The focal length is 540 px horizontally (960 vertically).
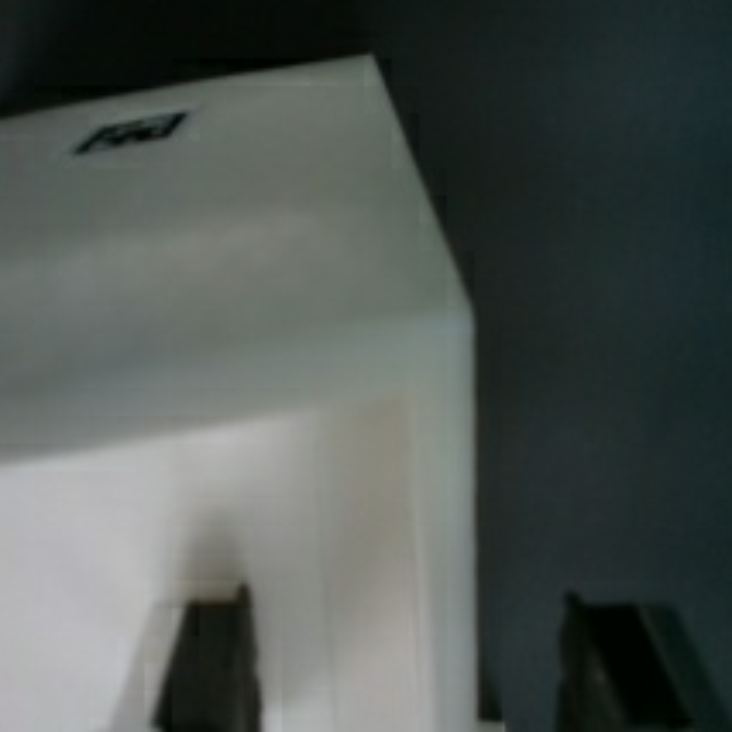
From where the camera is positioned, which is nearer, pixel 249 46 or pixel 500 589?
pixel 249 46

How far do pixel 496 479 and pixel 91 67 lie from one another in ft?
0.482

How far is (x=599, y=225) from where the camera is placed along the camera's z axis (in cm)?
17.4

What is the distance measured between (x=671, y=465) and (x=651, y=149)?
6.7cm

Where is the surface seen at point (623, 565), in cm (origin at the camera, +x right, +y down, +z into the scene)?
(9.6, 4.2, 20.4)

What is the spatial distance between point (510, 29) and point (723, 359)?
0.102 metres

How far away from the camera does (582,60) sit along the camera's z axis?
0.162 metres

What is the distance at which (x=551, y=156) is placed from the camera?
0.550 feet

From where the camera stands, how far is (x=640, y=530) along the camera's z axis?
20.1cm

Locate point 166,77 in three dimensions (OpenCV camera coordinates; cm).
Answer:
(-5.7, -4.6, 15.6)

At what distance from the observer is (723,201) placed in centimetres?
17.4

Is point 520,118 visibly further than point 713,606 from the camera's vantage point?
No

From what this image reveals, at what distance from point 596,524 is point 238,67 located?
0.151 meters

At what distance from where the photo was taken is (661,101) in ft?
0.545

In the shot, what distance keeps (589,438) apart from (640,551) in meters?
0.036

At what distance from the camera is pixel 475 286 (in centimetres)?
17.5

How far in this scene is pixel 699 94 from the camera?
166mm

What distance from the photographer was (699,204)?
174 mm

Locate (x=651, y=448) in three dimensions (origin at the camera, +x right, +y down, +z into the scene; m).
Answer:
(0.101, 0.016, 0.193)

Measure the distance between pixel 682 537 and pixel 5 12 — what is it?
0.792ft

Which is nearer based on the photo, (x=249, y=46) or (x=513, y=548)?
(x=249, y=46)
